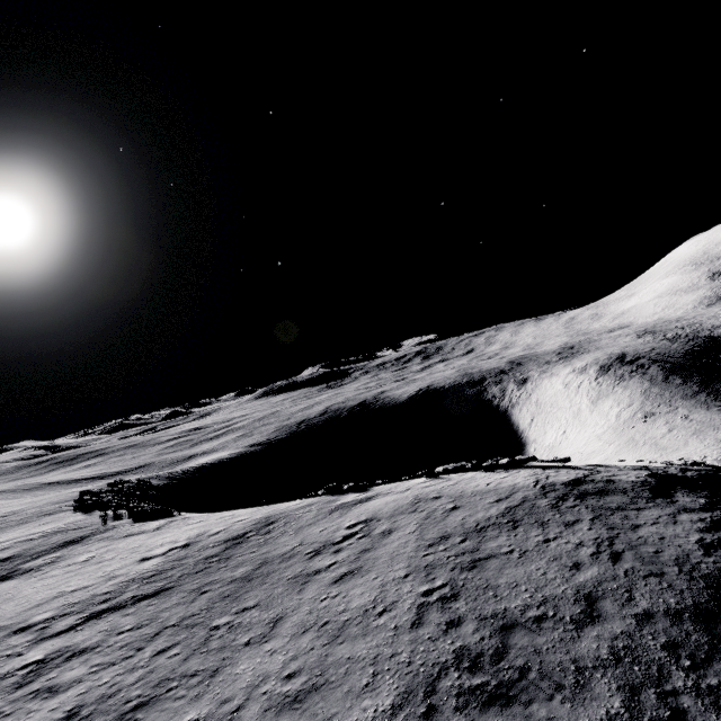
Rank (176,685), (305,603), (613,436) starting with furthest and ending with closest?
(613,436), (305,603), (176,685)

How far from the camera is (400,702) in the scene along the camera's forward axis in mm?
7090

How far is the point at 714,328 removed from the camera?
78125mm

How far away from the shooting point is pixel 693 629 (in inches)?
297

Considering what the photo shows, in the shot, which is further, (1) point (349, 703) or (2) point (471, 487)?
(2) point (471, 487)

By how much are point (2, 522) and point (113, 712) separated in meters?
41.4

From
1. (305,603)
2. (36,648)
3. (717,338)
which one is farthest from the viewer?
(717,338)

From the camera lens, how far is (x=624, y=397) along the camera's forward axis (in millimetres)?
61469

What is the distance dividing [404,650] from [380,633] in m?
0.87

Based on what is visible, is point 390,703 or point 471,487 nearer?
point 390,703

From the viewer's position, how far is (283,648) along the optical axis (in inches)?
363

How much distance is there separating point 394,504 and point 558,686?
399 inches

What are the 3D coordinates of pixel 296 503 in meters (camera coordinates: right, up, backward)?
(-3.85, -8.61, -21.78)

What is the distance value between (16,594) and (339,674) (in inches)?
732

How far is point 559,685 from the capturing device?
22.6 ft

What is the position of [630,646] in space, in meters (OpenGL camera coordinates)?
(5.56, -5.88, -7.43)

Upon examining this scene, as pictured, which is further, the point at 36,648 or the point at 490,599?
the point at 36,648

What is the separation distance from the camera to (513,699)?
267 inches

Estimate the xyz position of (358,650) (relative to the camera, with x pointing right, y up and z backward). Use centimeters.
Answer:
(-4, -692, -859)

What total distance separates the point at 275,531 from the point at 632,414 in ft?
202

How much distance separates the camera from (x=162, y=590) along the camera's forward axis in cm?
1383

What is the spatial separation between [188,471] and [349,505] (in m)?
63.5

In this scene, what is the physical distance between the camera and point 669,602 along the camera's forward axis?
831 cm
